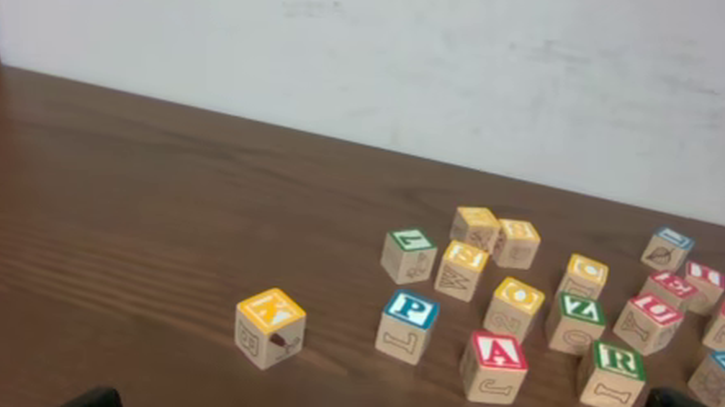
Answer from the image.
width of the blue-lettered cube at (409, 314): 3.3 cm.
